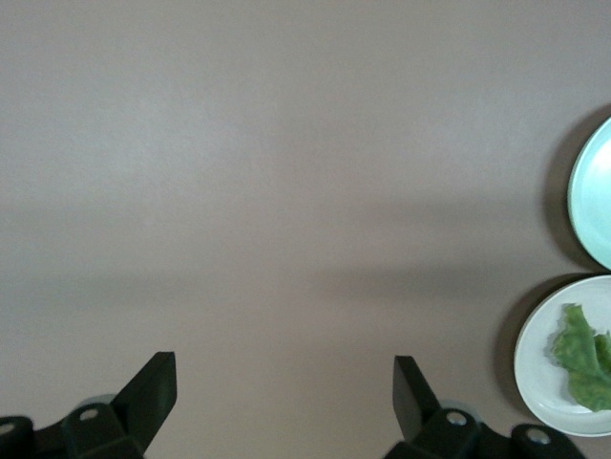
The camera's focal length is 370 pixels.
Question: From where this photo was taken, how far away is the lettuce @ (x=584, y=357)? Give it in mm. Answer in JSON.
Answer: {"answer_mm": 409}

Question: So how far away from us is the spot at (x=554, y=118) in this picture? Give it in mm. Answer in JSON.
Answer: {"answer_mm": 398}

Question: Is the spot at (x=349, y=250) more distant from the camera than 620 mm? Answer in JSON.
Answer: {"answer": false}

Question: how far between the lettuce @ (x=584, y=357) and the spot at (x=554, y=118)
Give it in mm. Answer in JSON.
Answer: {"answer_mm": 266}

Question: camera to the spot at (x=536, y=320) distance pls
Give it in mm. Answer in JSON.
Answer: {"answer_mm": 424}

Question: What distance separates the spot at (x=286, y=137) from the camera? Give it in mm. Answer in JSON.
Answer: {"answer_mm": 398}

Question: Report the point-to-point distance between the spot at (x=349, y=250) and the spot at (x=346, y=260). Give it in mm. Answer in JSON.
Answer: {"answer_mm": 13}

Question: Roughly how far is the spot at (x=286, y=137) from the spot at (x=68, y=286) in the actual scene? Give it in mm. Answer in JSON.
Answer: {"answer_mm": 303}

